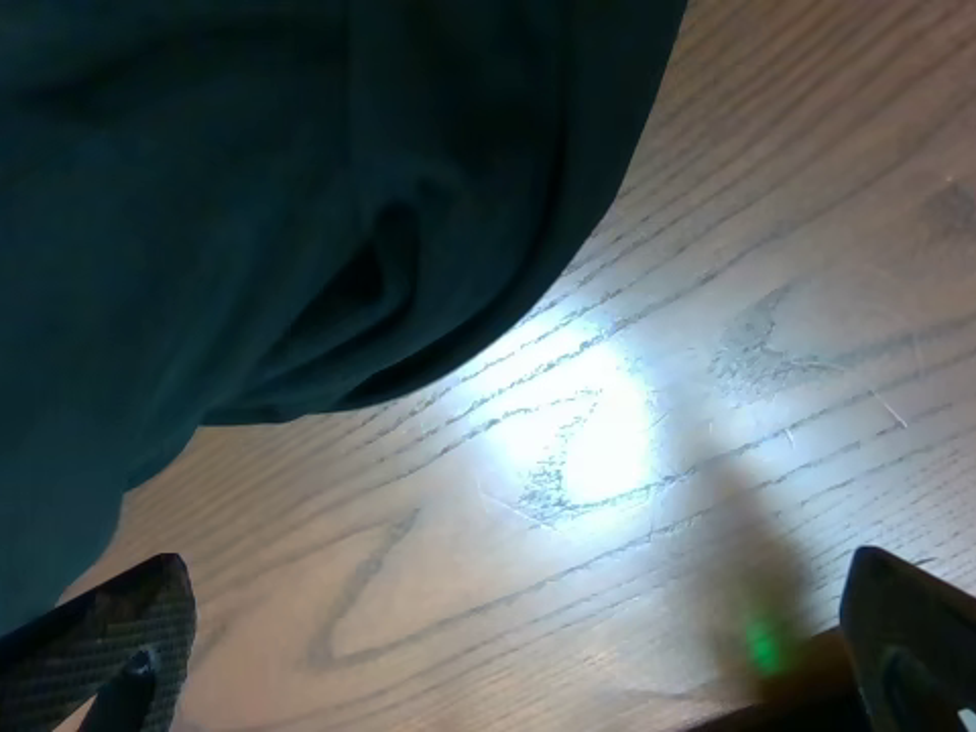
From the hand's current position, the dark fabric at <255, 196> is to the left.
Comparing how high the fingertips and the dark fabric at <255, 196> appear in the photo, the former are lower.
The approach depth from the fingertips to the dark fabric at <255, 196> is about 13.4 centimetres.
